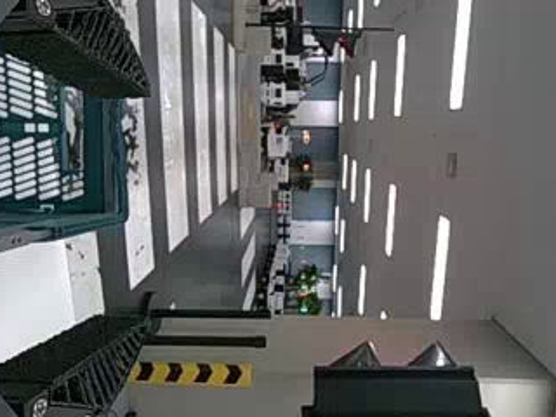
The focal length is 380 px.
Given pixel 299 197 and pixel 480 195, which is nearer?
pixel 480 195

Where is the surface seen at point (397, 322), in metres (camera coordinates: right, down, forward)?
(0.962, 0.920, 3.007)

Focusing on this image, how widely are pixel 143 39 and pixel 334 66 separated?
1004.2 centimetres

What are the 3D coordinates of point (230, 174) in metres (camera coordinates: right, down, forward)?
(-0.717, -0.514, 5.745)

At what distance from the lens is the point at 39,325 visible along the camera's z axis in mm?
516

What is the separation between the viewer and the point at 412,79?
5422 mm

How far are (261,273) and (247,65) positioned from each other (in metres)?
5.622

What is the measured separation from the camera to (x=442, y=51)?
4.266 meters

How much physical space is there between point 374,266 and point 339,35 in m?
4.445

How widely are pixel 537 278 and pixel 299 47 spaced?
8.405 metres

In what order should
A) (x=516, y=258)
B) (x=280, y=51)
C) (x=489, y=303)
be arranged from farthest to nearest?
1. (x=280, y=51)
2. (x=489, y=303)
3. (x=516, y=258)

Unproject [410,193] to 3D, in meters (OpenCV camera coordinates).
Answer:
(1.922, -0.214, 5.377)

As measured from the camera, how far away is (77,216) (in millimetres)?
373

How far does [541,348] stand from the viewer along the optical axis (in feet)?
7.933

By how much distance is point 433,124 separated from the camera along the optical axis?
4515mm

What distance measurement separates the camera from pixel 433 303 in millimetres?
4320

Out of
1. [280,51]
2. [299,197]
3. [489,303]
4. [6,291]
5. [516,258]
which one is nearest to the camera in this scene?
[6,291]

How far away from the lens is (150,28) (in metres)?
2.689

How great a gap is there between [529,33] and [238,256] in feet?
17.255

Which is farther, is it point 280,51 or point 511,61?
point 280,51

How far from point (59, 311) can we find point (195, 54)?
372.6 cm

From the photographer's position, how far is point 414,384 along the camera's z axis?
1.612 m

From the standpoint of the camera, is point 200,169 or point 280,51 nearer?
point 200,169
